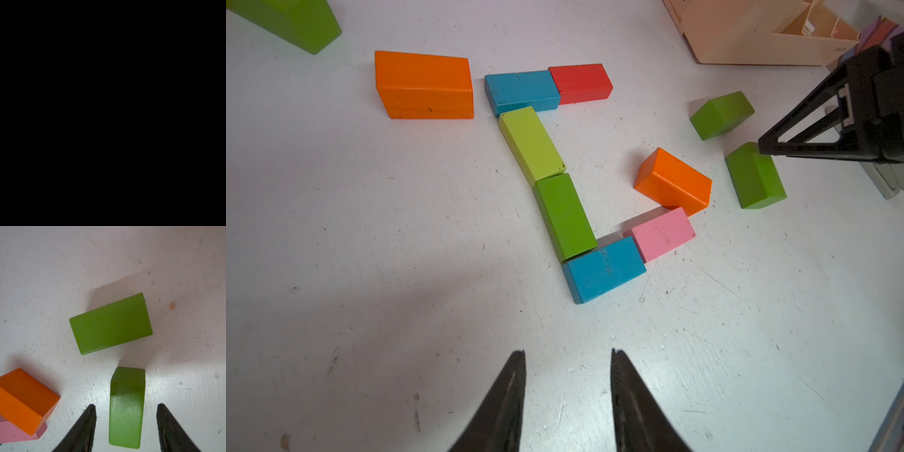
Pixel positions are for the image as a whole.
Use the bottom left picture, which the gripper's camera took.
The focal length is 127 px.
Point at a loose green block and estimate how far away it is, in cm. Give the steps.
Pixel: (126, 408)
Edges: (109, 406), (143, 408)
Span in pixels = √((143 - 109)² + (408 - 406)²) = 34 px
Actual span ≈ 3.0 cm
Distance = focal length × actual span / span in pixels = 127 × 3.0 / 34 = 11.2 cm
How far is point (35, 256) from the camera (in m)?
0.12
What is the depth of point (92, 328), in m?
0.10
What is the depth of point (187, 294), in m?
0.11
